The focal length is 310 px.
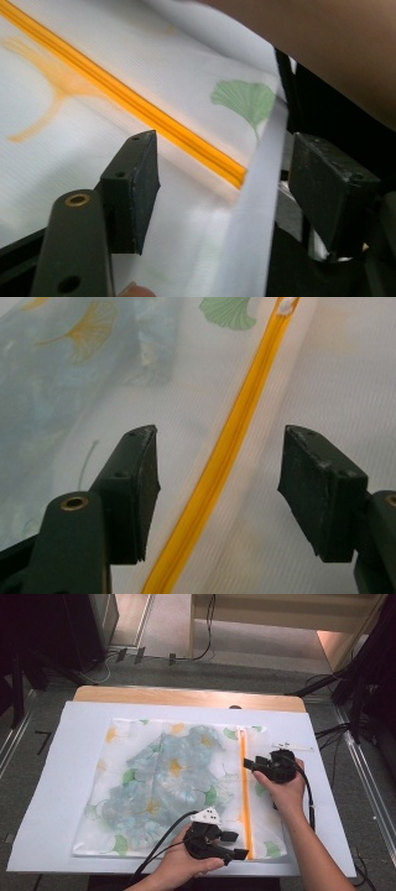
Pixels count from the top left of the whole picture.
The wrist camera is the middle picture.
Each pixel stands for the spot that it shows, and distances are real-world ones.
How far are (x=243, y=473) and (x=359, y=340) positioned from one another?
85 millimetres

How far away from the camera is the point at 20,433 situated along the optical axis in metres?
0.170

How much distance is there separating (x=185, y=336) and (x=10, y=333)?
0.140m

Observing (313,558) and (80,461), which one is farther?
(80,461)

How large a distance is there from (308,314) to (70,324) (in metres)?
0.155

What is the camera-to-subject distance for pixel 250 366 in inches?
6.17

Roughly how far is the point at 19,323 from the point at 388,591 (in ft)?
0.895

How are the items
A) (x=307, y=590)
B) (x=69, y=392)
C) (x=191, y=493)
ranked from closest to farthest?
(x=307, y=590) < (x=191, y=493) < (x=69, y=392)

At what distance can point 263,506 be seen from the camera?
0.120 meters

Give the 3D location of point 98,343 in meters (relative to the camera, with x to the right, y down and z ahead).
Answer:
(-0.062, -0.064, 0.192)

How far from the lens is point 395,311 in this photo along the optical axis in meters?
0.144

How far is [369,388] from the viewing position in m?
0.129

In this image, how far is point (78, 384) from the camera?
179mm

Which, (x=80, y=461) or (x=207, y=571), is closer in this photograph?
(x=207, y=571)

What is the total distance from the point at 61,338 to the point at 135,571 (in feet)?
0.519

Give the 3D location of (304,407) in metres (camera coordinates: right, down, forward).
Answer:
(0.047, -0.017, 0.136)

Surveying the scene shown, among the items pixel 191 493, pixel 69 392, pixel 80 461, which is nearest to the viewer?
pixel 191 493

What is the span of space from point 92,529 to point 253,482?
78 millimetres

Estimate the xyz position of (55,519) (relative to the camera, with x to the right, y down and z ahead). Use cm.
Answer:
(-3.0, 1.5, 6.5)

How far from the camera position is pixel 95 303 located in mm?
220

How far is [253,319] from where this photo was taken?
173 millimetres

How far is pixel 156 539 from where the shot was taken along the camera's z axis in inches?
4.99
